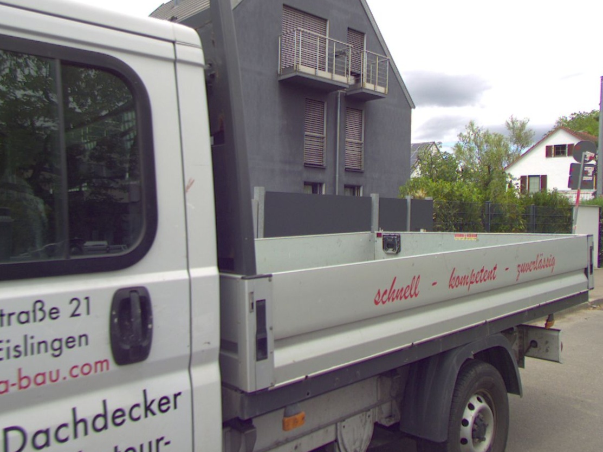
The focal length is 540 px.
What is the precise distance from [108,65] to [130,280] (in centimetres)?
238

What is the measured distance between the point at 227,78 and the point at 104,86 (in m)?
0.39

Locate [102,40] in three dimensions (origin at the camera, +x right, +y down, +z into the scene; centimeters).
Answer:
(-61, -54, 158)

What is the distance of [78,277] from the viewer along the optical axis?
301cm

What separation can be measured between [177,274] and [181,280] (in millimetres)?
51

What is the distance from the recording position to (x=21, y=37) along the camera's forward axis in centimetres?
142

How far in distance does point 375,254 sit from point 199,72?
406cm

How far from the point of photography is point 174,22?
1641 mm

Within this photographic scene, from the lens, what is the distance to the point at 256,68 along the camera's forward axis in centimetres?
188

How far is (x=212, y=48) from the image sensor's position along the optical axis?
1.85m

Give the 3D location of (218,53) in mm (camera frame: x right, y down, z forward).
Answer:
(-321, -628, 2004)

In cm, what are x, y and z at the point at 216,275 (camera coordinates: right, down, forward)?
(-69, 38, 427)

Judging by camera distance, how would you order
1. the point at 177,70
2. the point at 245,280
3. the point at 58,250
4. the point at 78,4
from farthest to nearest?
the point at 245,280 > the point at 58,250 > the point at 177,70 > the point at 78,4

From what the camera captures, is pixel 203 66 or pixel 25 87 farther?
pixel 203 66

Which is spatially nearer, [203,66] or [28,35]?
[28,35]

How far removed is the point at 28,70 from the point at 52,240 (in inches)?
18.5

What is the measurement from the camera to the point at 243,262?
14.6ft

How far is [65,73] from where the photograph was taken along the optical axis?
4.91 feet

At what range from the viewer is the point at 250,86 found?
1942mm

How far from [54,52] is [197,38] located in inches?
18.1

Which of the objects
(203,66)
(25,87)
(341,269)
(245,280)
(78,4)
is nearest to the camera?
(78,4)

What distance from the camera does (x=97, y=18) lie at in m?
1.59

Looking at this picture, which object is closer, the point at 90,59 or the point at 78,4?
the point at 78,4
